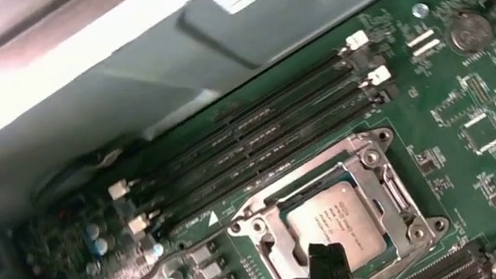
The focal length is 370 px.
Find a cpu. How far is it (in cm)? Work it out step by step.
Pixel: (338, 221)
Edges: (313, 196), (358, 268)
Span in the image = sqrt((358 - 313)^2 + (268 - 196)^2) = 85 px
True span: about 4.3 cm
Distance from the camera = focal length * true span / span in the image = 370 * 4.3 / 85 = 18.7 cm
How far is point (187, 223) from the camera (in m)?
0.204
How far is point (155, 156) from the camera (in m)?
0.205
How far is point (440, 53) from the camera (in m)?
0.198
